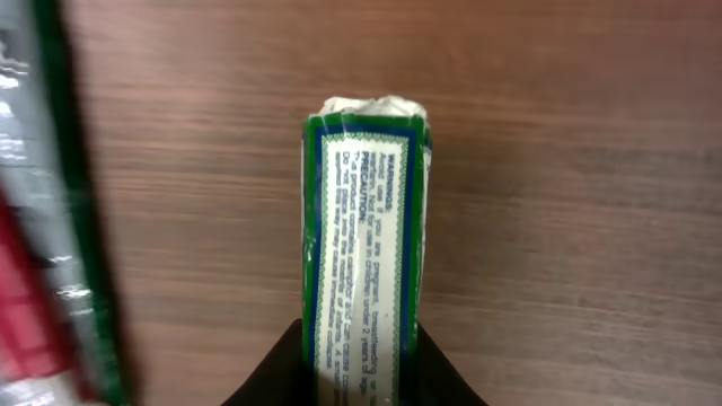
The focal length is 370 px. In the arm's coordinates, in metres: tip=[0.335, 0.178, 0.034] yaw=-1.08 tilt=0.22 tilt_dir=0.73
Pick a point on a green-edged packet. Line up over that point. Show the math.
Green-edged packet: pixel (363, 259)
Going straight down, the gripper lands at: (356, 336)
Gap right in the picture ≈ 0.003 m
Gap up in the picture ≈ 0.029 m
Picture right, in the arm's axes = (cos(yaw), sin(yaw)) = (cos(-1.08), sin(-1.08)) = (0.471, -0.882)
Picture up, in the arm's axes = (-sin(yaw), cos(yaw)) = (0.882, 0.471)
Move = gap right × picture right + gap up × picture up = 0.003 × (0.471, -0.882) + 0.029 × (0.882, 0.471) = (0.027, 0.011) m
Target = tip + move = (0.335, 0.178) + (0.027, 0.011) = (0.362, 0.189) m
Length of the move = √(0.027² + 0.011²) = 0.029 m
Lined up already (within 0.02 m)? 0.029 ≥ 0.02, so no
